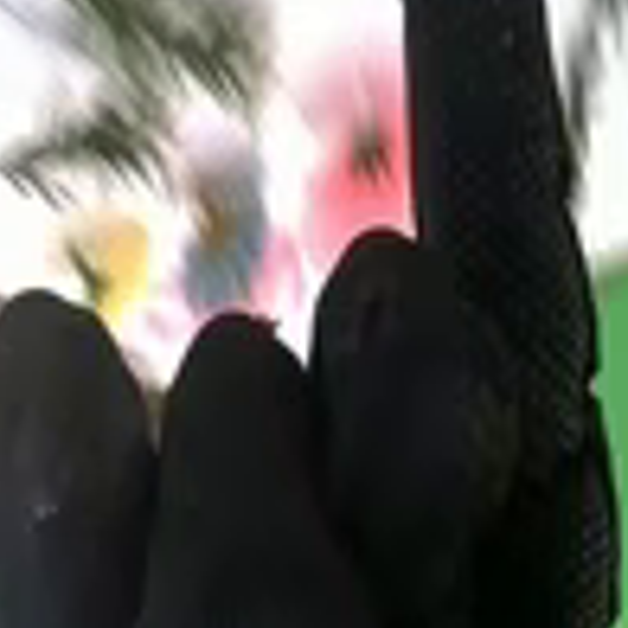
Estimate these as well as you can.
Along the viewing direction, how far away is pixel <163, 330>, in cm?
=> 31.1 centimetres.
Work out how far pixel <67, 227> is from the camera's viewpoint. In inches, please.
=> 10.4 inches.
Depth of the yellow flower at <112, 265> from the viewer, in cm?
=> 28.2 centimetres.
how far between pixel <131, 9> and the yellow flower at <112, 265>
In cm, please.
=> 10.9 centimetres.
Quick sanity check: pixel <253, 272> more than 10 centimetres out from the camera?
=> Yes.
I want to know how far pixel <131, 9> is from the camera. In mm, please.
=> 183 millimetres.
